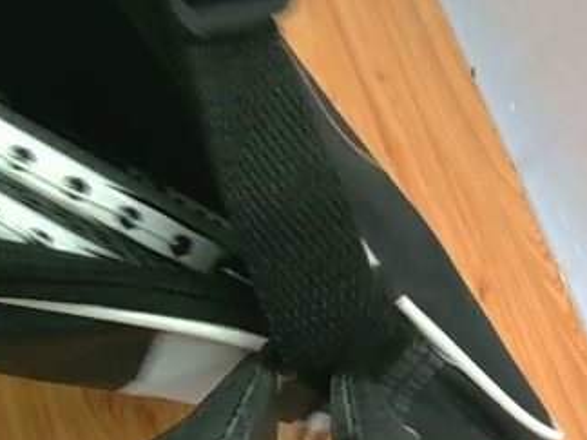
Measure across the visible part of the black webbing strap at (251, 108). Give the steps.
True size ≈ 1.7 cm
Opposite edges: (201, 124), (307, 91)
Size in pixels = √((307 − 201)² + (124 − 91)²) = 111 px
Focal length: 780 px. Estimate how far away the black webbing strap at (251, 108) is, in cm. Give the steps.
Depth = focal length × true size / size in pixels = 780 × 1.7 / 111 = 11.9 cm
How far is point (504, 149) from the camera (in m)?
0.554
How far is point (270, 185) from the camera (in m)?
0.120
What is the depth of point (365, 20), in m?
0.506
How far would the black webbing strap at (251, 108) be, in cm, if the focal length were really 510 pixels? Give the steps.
Depth = focal length × true size / size in pixels = 510 × 1.7 / 111 = 7.8 cm
